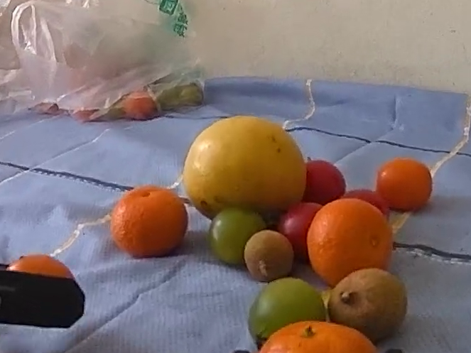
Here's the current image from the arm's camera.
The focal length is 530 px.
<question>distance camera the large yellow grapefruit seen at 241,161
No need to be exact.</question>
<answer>0.25 m</answer>
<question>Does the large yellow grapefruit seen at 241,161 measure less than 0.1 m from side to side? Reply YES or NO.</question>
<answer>YES</answer>
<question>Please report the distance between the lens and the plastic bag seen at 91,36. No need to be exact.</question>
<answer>0.48 m</answer>
